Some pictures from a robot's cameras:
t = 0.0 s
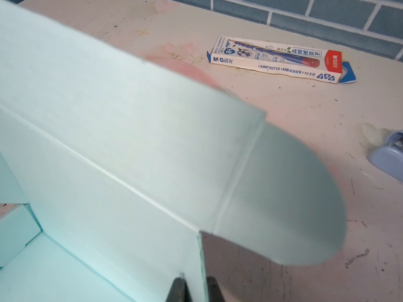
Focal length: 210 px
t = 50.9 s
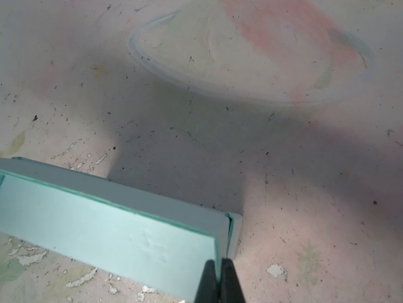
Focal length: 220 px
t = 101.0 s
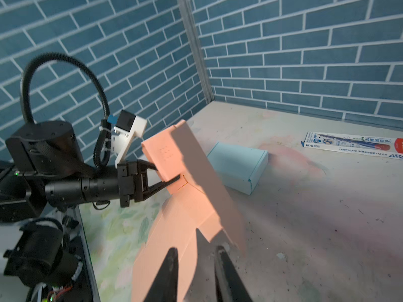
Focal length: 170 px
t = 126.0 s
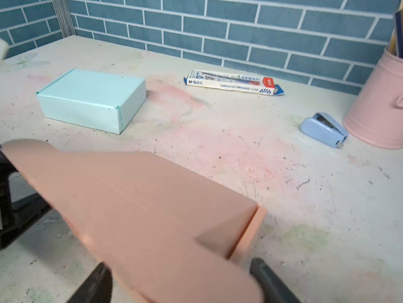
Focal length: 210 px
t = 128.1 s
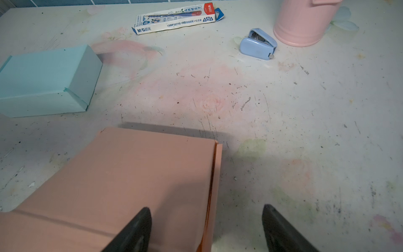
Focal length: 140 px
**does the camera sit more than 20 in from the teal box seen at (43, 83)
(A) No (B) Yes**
(A) No

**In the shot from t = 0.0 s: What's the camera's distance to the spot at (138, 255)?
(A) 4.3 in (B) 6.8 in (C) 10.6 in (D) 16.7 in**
(A) 4.3 in

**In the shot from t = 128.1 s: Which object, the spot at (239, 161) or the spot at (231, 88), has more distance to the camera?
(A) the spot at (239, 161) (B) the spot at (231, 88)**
(B) the spot at (231, 88)

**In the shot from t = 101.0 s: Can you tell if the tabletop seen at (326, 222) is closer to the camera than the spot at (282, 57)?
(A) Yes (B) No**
(A) Yes

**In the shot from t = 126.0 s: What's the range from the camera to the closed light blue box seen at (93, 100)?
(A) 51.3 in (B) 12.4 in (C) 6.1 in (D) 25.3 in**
(B) 12.4 in

